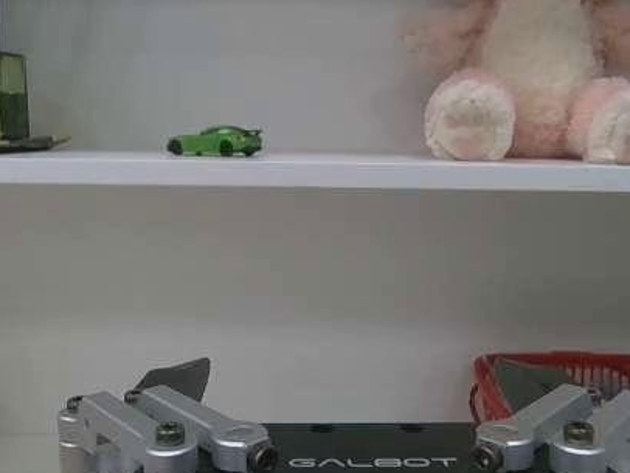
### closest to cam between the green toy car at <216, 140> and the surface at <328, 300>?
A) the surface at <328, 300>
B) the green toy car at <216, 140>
B

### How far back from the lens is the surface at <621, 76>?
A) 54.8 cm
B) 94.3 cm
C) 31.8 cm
A

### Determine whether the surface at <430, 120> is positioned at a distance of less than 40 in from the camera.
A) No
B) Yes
B

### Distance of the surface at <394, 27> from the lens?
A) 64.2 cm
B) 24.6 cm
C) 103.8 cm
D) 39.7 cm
A

